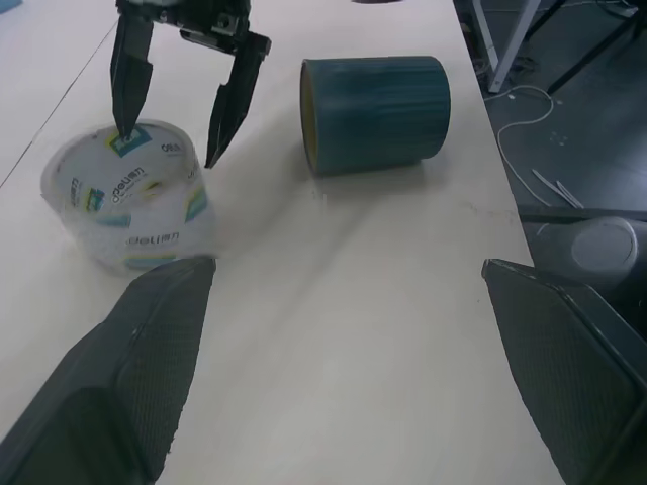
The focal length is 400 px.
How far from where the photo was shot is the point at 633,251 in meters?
0.37

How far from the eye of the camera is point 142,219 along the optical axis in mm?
236

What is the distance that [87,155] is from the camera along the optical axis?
0.834 ft

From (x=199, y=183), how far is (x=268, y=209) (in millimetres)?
58

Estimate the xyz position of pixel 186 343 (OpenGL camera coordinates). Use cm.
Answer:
(-2.7, -2.0, -8.0)

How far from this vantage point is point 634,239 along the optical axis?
0.38 m

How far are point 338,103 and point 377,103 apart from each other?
27 mm

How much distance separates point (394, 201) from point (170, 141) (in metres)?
0.17

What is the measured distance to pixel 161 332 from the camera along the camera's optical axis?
6.9 centimetres

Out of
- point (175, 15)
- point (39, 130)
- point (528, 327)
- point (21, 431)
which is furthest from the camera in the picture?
point (39, 130)

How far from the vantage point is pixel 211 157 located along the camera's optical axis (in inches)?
10.40

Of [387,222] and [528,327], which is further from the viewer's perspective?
[387,222]

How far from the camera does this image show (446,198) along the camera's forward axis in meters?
0.31

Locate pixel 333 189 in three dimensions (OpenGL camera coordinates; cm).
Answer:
(0.8, 4.3, -31.4)

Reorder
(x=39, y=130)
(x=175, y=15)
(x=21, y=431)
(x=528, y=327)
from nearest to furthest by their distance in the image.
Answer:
(x=21, y=431), (x=528, y=327), (x=175, y=15), (x=39, y=130)

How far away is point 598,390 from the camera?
2.42 inches

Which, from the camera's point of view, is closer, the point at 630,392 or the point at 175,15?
the point at 630,392

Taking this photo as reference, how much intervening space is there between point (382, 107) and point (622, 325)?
0.23 m

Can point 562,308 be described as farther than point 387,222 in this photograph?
No

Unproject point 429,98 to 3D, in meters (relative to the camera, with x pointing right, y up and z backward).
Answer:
(0.074, 0.101, -0.275)

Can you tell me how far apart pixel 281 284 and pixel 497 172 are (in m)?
0.20

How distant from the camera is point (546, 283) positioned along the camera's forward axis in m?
0.08

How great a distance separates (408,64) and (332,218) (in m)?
0.12
